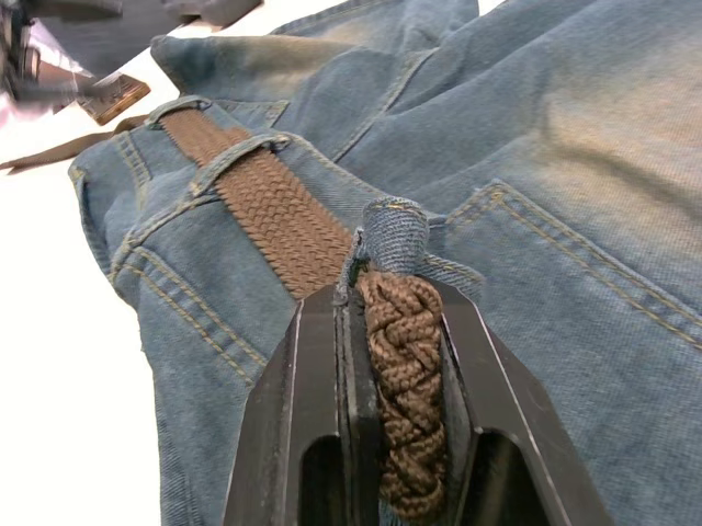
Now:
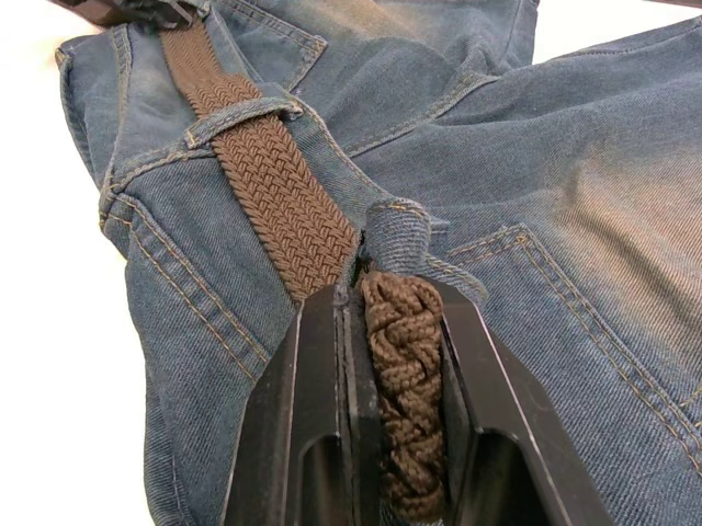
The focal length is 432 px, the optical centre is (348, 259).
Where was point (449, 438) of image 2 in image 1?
on the gripper
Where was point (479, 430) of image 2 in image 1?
on the gripper
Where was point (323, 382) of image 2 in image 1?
on the gripper
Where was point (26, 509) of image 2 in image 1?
out of view
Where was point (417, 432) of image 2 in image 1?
on the gripper
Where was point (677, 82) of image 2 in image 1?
out of view
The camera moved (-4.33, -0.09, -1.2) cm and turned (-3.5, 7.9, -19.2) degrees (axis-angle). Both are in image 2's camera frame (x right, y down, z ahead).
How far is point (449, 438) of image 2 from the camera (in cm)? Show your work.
Match in image 1: it moves with the camera, so can't triangulate
Depth by eye ≈ 6.2 cm
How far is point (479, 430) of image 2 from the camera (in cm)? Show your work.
Match in image 1: it moves with the camera, so can't triangulate
Depth by eye ≈ 5.4 cm
